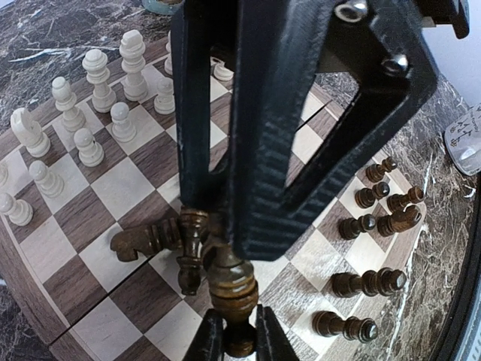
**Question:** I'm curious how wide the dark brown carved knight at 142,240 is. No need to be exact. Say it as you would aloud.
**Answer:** Seventeen millimetres.

